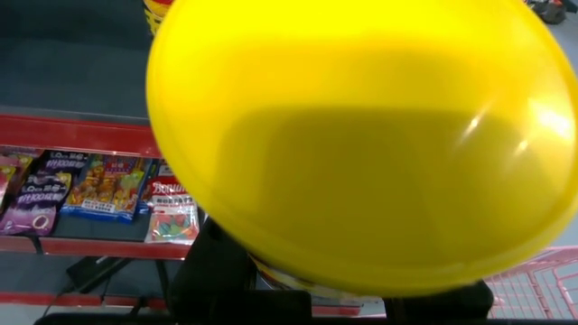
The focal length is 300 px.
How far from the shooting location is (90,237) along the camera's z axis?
2.230ft

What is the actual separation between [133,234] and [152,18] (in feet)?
1.90

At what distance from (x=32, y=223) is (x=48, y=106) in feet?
1.55

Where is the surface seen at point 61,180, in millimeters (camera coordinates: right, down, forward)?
(-559, 41, 734)

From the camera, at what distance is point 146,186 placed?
0.74 m

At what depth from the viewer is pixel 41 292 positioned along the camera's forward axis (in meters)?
0.95

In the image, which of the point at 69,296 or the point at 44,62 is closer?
the point at 44,62

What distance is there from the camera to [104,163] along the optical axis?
75.2 centimetres

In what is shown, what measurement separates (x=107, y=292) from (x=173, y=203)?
21.05 inches

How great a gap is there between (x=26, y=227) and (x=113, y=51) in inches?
20.19

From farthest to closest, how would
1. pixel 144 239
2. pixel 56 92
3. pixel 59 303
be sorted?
1. pixel 59 303
2. pixel 144 239
3. pixel 56 92

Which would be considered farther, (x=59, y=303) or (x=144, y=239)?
(x=59, y=303)

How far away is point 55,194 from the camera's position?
71.1 centimetres

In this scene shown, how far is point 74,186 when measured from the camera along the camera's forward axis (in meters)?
0.72

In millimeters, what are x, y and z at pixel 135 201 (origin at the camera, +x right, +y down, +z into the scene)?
(-366, 92, 712)

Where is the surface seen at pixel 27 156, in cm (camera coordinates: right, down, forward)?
(-66.2, -1.8, 75.5)

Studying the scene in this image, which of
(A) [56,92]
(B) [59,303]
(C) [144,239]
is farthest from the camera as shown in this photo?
(B) [59,303]

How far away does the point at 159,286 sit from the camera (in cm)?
99.7

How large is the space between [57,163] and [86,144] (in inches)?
21.16

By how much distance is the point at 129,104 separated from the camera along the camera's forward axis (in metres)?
0.37

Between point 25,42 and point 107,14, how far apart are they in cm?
12.2

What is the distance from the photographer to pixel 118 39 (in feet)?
1.47

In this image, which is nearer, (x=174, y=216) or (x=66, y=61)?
(x=66, y=61)
